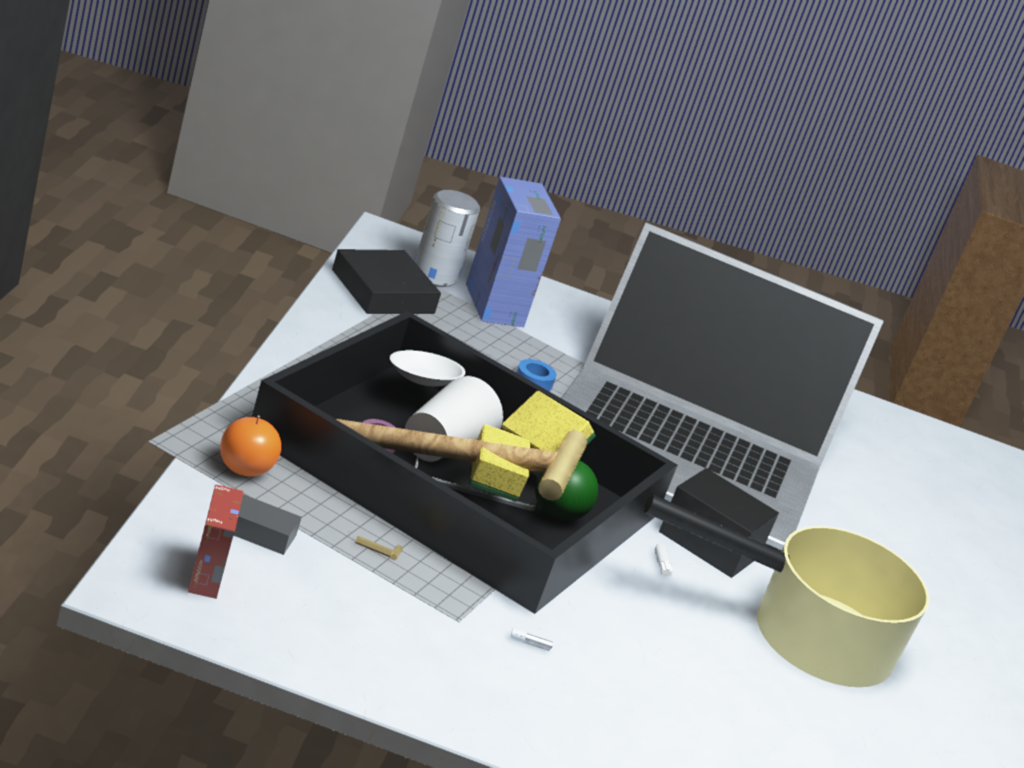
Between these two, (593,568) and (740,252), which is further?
(740,252)

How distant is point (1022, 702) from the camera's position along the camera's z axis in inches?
81.61

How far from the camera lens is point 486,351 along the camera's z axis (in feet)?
7.926

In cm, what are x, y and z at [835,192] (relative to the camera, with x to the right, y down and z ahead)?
(93.8, -55.5, 527.9)

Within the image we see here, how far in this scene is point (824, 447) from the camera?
7.835 feet

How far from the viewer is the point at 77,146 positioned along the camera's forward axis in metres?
4.673

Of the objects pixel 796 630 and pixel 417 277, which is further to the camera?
pixel 417 277

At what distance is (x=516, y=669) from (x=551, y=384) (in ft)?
1.936

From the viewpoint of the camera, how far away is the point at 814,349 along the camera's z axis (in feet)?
7.861

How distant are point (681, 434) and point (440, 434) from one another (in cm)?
40.0

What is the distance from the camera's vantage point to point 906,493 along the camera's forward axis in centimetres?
242.0

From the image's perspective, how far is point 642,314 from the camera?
2430 millimetres

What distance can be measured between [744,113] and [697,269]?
9.351 feet

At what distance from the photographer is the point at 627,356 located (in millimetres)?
2430

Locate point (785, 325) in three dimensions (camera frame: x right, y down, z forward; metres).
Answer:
(0.361, -0.077, 2.403)

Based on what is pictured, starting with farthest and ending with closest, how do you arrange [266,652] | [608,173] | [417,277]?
[608,173] → [417,277] → [266,652]

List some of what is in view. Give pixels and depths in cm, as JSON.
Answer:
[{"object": "battery", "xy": [531, 639], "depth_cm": 189.1}, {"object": "sponge", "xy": [545, 423], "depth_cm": 209.5}]

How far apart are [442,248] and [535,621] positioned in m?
0.729
